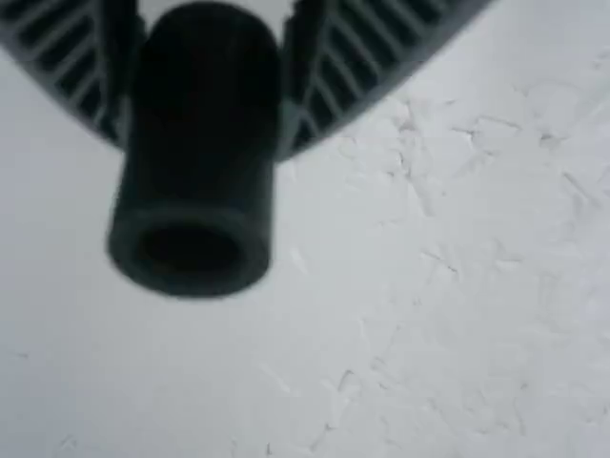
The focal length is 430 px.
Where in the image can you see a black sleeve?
[194,162]

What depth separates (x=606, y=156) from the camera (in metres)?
0.225
